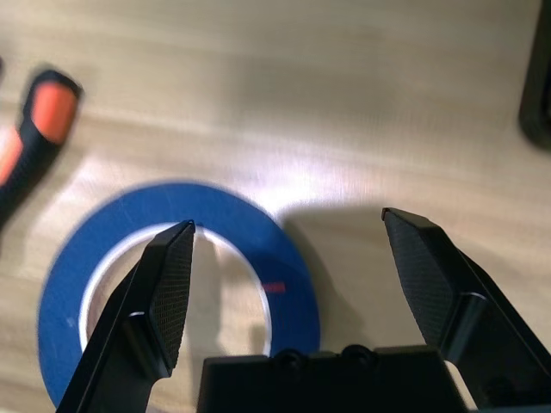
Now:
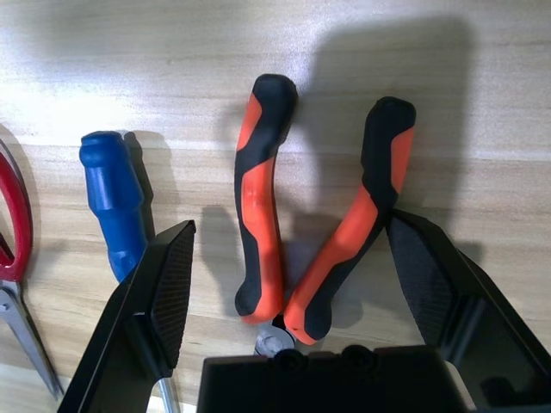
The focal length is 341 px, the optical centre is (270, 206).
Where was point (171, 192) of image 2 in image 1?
out of view
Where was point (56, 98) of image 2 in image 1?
out of view
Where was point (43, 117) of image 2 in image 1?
out of view
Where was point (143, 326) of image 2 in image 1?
on the gripper
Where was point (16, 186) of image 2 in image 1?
out of view
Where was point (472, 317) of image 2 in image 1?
on the gripper
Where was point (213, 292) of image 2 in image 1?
out of view
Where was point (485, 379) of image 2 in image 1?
on the gripper
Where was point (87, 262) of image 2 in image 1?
out of view
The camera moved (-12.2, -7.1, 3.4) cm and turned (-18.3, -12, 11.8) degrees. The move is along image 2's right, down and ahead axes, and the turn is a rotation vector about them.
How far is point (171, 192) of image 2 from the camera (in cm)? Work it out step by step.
Same point in image 1: out of view, so can't triangulate
Depth by eye ≈ 14.8 cm
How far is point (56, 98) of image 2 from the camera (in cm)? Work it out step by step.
Same point in image 1: out of view, so can't triangulate
Depth by eye ≈ 14.6 cm
